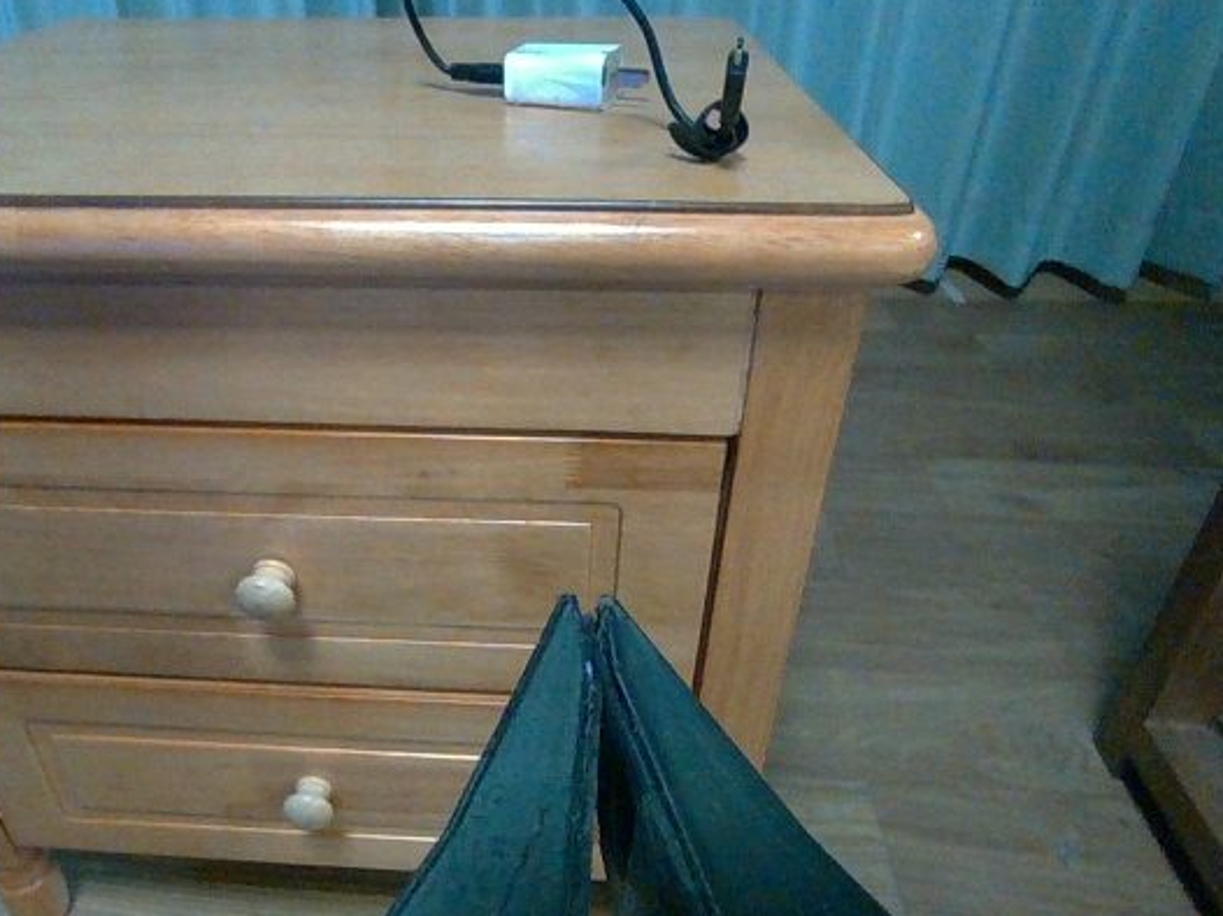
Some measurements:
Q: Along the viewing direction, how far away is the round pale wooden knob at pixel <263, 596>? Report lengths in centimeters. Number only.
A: 37.9
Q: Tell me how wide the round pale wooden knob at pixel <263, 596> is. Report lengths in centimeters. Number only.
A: 2.4
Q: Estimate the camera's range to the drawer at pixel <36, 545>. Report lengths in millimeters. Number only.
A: 398
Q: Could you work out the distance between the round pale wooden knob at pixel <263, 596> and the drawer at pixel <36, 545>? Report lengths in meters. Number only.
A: 0.107
